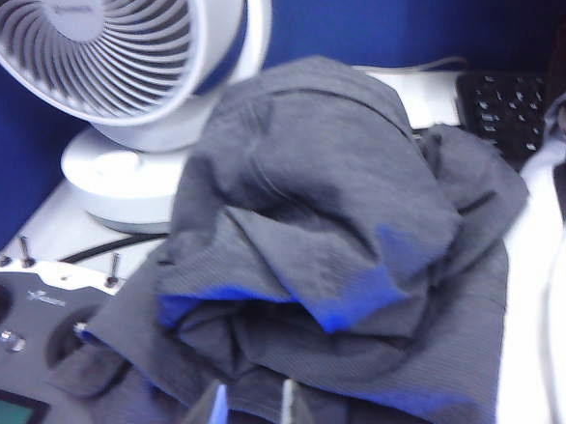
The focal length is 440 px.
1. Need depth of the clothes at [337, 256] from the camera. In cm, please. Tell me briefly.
The clothes at [337, 256] sits about 19.4 cm away.
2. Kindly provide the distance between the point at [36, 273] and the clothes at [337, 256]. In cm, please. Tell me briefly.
About 23.1 cm apart.
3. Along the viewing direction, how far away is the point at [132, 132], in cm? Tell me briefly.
42.5 cm from the camera.
